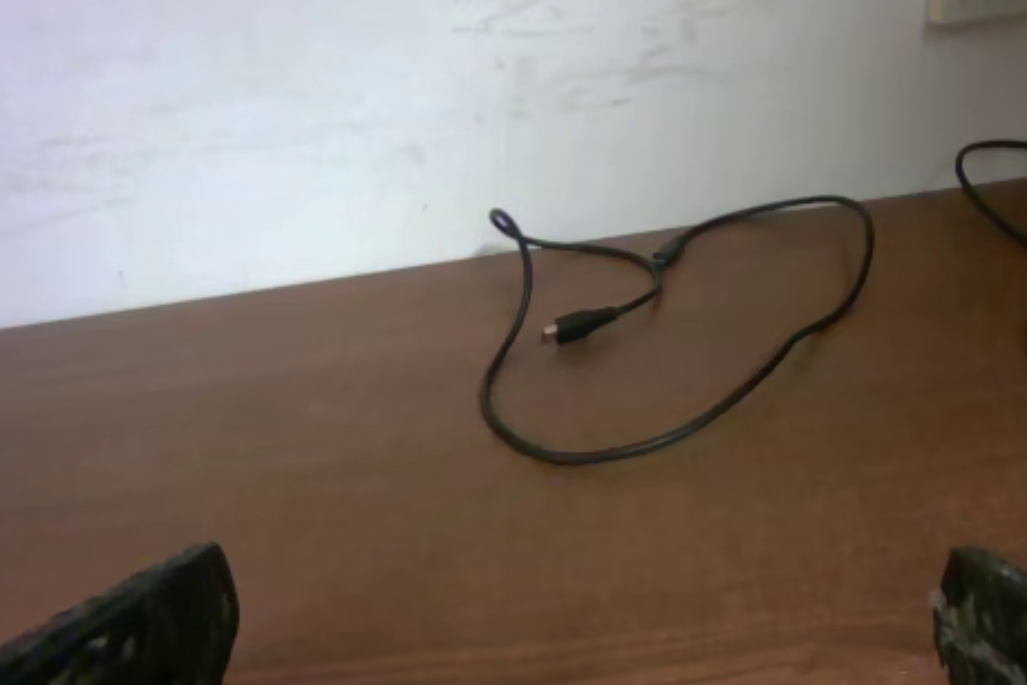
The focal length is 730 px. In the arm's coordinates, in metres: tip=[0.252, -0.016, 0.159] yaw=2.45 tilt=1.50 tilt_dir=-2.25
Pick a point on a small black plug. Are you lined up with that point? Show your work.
Small black plug: pixel (578, 323)
Going straight down, the gripper lands: below the image
Offset right in the image ≈ -0.030 m
Offset up in the image ≈ 0.357 m
Image right, in the arm's axes = (cos(yaw), sin(yaw)) = (cos(2.45), sin(2.45)) = (-0.770, 0.638)
Image up, in the arm's axes = (-sin(yaw), cos(yaw)) = (-0.638, -0.770)
Move = offset right · image right + offset up · image up = -0.030 · (-0.770, 0.638) + 0.357 · (-0.638, -0.770) = (-0.205, -0.294) m
Target = tip + move = (0.252, -0.016) + (-0.205, -0.294) = (0.047, -0.310) m
Distance to move = √((-0.205)² + (-0.294)²) = 0.358 m
Lined up (within 0.02 m)? 0.358 ≥ 0.02, so no
